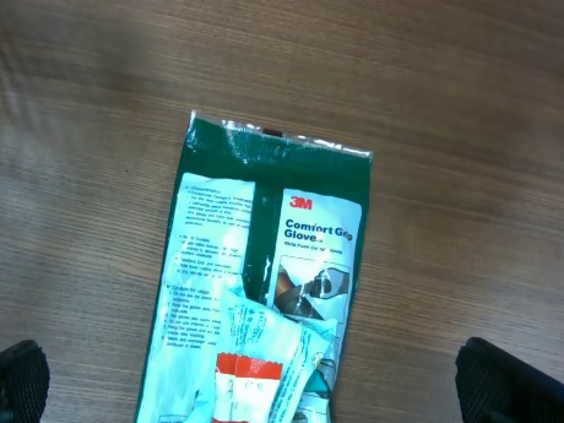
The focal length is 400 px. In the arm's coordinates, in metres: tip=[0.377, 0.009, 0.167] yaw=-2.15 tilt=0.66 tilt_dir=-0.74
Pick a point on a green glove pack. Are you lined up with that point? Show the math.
Green glove pack: at (266, 282)
Where the gripper would land, going straight down: (225, 323)
Offset right in the image ≈ 0.027 m
Offset up in the image ≈ 0.026 m
Image right, in the arm's axes = (cos(yaw), sin(yaw)) = (cos(-2.15), sin(-2.15)) = (-0.547, -0.837)
Image up, in the arm's axes = (-sin(yaw), cos(yaw)) = (0.837, -0.547)
Move = offset right × image right + offset up × image up = 0.027 × (-0.547, -0.837) + 0.026 × (0.837, -0.547) = (0.007, -0.037) m
New position = tip + move = (0.377, 0.009) + (0.007, -0.037) = (0.384, -0.028) m
Distance to move = √(0.007² + (-0.037)²) = 0.038 m
Lined up (within 0.02 m)? 0.038 ≥ 0.02, so no
